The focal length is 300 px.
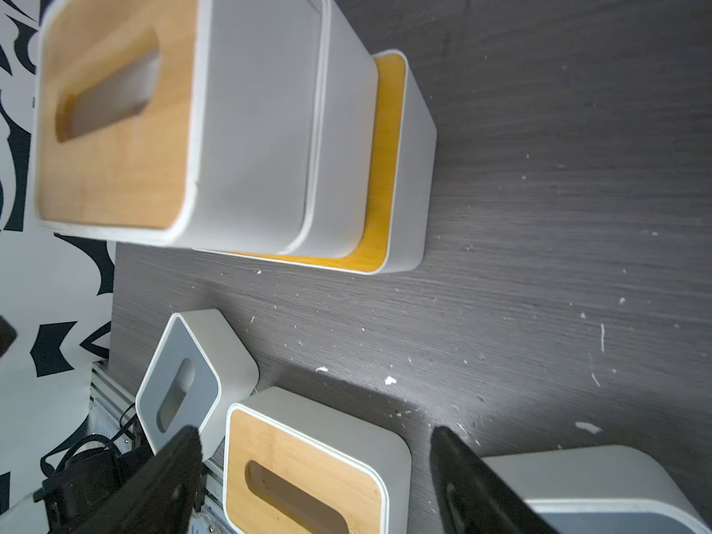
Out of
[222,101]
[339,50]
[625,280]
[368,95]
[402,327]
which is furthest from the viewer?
[402,327]

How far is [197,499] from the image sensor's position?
0.393 m

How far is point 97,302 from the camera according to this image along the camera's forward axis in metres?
0.558

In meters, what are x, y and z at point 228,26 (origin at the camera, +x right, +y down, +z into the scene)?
(-0.042, -0.074, 0.094)

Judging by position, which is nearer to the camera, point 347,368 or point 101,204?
point 101,204

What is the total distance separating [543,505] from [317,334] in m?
0.215

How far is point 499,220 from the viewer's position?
9.76 inches

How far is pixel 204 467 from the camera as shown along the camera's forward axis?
1.318ft

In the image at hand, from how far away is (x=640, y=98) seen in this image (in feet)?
0.702

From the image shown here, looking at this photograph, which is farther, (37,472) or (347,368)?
(37,472)

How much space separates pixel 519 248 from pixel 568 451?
0.134 m

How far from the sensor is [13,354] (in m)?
0.449

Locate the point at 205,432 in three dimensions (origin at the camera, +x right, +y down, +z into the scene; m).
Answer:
(-0.176, 0.179, 0.325)

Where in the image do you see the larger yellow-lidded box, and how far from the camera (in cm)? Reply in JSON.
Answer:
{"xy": [387, 152], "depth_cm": 18.7}

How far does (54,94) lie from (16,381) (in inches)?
23.67

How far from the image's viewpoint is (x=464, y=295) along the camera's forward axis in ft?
0.848

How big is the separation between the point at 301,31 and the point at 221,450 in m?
0.450

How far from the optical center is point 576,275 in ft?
0.743
